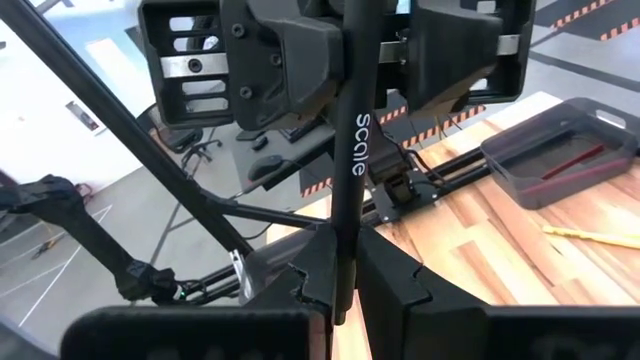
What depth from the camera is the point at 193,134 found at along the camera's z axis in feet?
13.758

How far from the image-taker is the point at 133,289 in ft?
2.361

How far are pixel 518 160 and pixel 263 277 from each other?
573mm

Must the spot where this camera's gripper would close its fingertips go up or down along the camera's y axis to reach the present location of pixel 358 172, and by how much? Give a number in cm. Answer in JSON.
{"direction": "up", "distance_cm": 2.1}

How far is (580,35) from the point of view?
95.32 inches

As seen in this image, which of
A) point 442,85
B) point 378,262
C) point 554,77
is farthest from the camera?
point 554,77

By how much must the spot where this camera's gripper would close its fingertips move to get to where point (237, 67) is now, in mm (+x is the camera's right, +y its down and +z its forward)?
(-44, -67, 27)

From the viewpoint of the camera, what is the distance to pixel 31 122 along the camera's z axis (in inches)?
173.78

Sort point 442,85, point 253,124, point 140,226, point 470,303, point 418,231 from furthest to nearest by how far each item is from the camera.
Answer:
point 140,226
point 418,231
point 253,124
point 442,85
point 470,303

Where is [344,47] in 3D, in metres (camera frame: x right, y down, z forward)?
(0.007, -0.035, 0.084)

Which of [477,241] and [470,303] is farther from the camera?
[477,241]

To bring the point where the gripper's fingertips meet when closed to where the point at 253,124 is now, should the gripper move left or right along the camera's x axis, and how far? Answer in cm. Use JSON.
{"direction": "left", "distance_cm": 3.9}

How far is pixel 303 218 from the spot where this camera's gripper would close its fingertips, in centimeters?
57.4

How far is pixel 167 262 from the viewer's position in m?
2.812

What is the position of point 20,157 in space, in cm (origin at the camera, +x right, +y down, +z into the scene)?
(-410.6, -34.8, 445.2)

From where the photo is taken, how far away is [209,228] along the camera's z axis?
649mm

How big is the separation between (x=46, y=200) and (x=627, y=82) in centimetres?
267.8

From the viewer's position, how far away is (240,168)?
1128 mm

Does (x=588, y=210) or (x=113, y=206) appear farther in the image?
(x=113, y=206)

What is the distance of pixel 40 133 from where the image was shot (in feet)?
14.810

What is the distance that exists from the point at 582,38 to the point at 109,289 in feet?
14.274

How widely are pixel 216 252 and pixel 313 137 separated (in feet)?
6.049

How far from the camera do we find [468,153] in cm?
70.0

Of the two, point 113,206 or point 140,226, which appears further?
point 113,206

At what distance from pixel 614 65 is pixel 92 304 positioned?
4.295 meters

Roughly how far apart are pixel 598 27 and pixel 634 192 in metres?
2.749

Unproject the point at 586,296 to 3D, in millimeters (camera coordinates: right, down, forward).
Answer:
(351, 149, 420)
